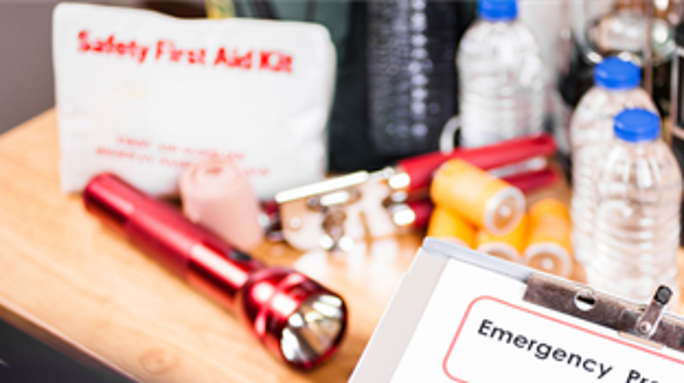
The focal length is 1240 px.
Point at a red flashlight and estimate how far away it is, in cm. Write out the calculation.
Position in the image: (229, 274)
Endpoints: (88, 184), (338, 344)
Apparent span = √((338 - 88)² + (344 - 184)²) = 297 px
True span ≈ 19.6 cm
Distance from the camera = focal length · true span / apparent span = 1240 · 19.6 / 297 = 81.8 cm
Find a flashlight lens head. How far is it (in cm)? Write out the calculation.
Position in the image: (292, 316)
Endpoints: (244, 285), (338, 346)
Apparent span = √((338 - 244)² + (346 - 285)²) = 112 px
True span ≈ 7.2 cm
Distance from the camera = focal length · true span / apparent span = 1240 · 7.2 / 112 = 79.7 cm
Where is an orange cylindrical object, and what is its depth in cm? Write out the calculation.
Position in the image: (479, 198)
Endpoints: (437, 173), (520, 219)
Apparent span = √((520 - 437)² + (219 - 173)²) = 95 px
True span ≈ 6.6 cm
Distance from the camera = focal length · true span / apparent span = 1240 · 6.6 / 95 = 86.1 cm
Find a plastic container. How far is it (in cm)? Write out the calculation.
Position in the image: (597, 141)
Endpoints: (575, 257), (619, 57)
Apparent span = √((619 - 575)² + (257 - 57)²) = 205 px
True span ≈ 14.3 cm
Distance from the camera = focal length · true span / apparent span = 1240 · 14.3 / 205 = 86.5 cm
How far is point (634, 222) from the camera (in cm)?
84.7
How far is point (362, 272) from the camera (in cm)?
88.9
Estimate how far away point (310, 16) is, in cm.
91.2
